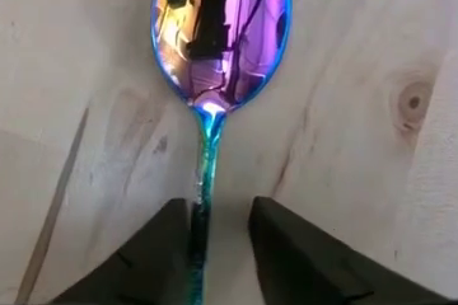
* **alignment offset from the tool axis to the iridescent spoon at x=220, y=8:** Left by 0.4 cm, then up by 5.3 cm.
